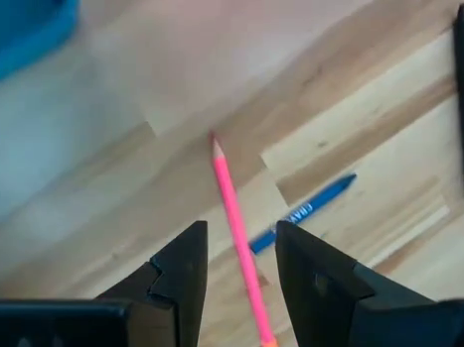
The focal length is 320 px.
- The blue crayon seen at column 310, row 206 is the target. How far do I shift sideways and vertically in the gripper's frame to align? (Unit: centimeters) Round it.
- Go 5 centimeters to the right and 4 centimeters down.
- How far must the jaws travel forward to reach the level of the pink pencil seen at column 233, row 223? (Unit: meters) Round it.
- 0.09 meters along the approach axis.
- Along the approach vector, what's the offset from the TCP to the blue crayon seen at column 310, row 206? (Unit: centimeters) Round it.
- Around 11 centimeters forward.
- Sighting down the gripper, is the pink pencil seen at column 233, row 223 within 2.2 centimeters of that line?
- no
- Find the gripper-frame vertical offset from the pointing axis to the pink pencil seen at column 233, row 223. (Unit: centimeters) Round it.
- For the arm to point straight at the pink pencil seen at column 233, row 223, its up/down shift in the gripper's frame is 4 centimeters down.
